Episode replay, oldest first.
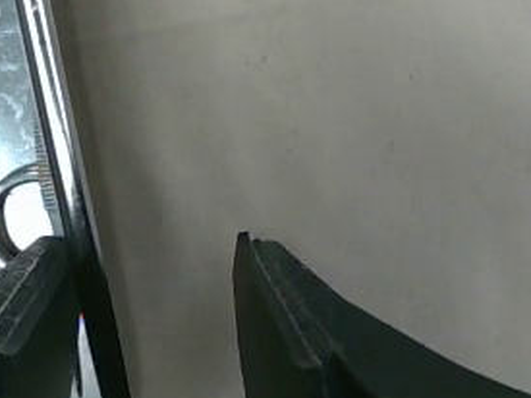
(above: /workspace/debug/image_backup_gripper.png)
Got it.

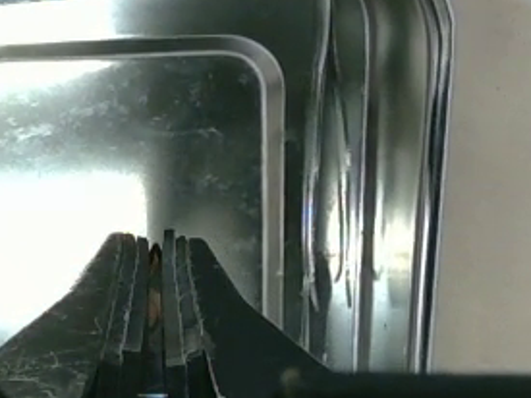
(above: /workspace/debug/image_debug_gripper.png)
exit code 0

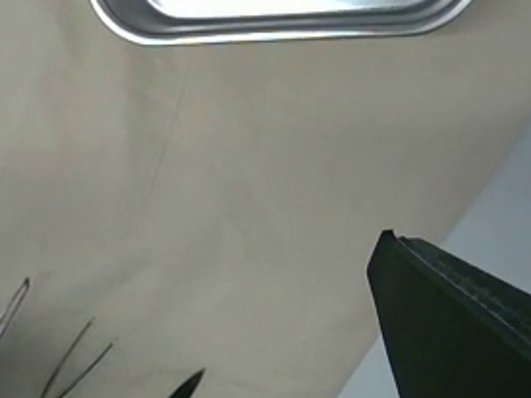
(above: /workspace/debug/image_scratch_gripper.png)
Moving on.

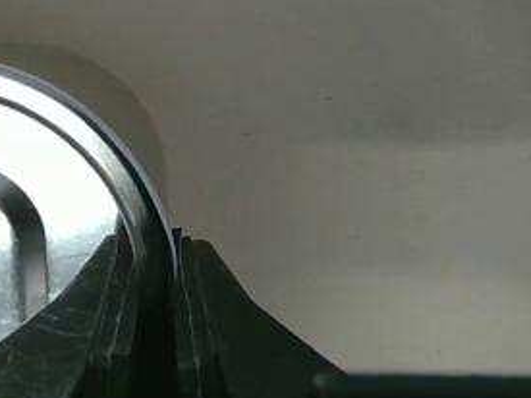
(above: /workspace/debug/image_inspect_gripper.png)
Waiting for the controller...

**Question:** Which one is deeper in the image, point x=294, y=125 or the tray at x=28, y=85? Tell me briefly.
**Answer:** Point x=294, y=125 is further.

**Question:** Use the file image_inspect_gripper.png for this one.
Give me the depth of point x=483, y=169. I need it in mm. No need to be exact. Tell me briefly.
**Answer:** The depth is 160 mm.

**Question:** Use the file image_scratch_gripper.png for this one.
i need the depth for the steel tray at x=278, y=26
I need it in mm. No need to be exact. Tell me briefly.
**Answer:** Maybe 339 mm.

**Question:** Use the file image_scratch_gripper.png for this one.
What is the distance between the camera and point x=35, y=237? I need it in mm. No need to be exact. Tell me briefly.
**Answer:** Estimated at 390 mm.

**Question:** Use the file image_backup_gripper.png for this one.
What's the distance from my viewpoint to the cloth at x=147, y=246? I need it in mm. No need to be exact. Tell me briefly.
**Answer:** 161 mm from the camera.

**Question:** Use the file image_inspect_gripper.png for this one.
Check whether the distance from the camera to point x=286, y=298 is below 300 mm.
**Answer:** Yes.

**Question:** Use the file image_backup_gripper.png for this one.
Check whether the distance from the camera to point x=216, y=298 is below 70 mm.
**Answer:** No.

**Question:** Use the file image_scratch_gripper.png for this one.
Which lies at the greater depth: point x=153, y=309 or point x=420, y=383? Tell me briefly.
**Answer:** My answer is point x=153, y=309.

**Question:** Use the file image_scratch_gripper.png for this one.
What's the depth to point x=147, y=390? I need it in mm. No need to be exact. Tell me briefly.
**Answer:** Around 406 mm.

